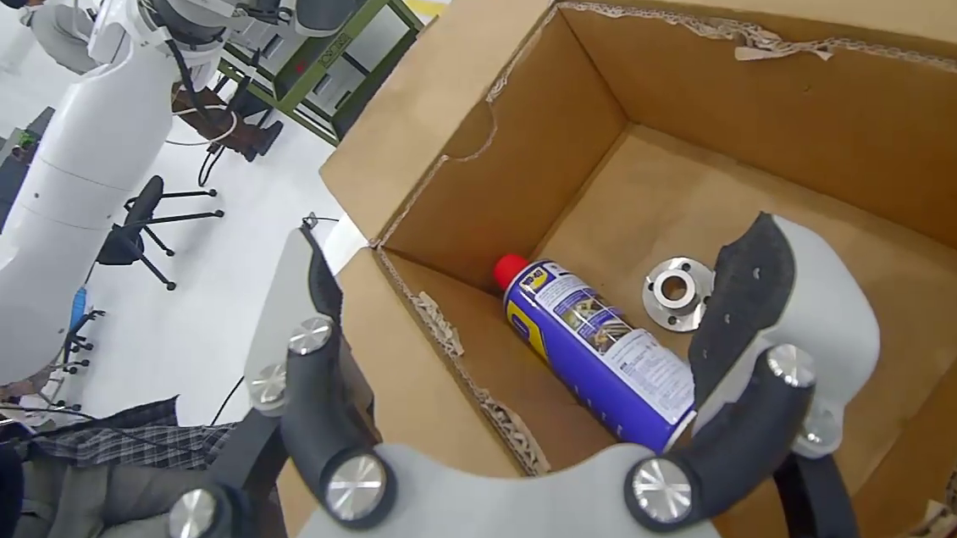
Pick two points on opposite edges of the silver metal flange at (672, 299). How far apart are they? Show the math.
True size ≈ 5.8 cm
Edges: (662, 329), (687, 258)
Apparent size = √((687 - 662)² + (329 - 258)²) = 75 px
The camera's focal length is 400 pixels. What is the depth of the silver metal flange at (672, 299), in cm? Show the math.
Distance = focal length × true size / apparent size = 400 × 5.8 / 75 = 30.9 cm
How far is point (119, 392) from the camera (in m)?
2.227
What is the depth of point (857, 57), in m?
0.163
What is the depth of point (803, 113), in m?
0.219
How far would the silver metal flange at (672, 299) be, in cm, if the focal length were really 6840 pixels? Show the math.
Distance = focal length × true size / apparent size = 6840 × 5.8 / 75 = 529.0 cm
